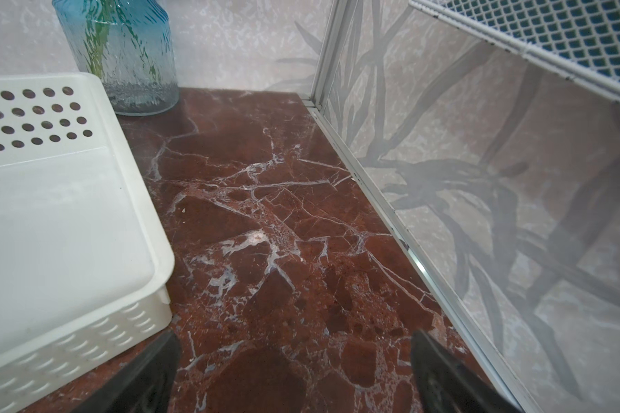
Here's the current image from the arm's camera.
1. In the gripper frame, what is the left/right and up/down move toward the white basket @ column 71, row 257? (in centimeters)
It's 19.4 cm left and 3.8 cm down.
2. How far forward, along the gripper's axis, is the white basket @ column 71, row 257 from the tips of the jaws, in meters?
Around 0.099 m forward.
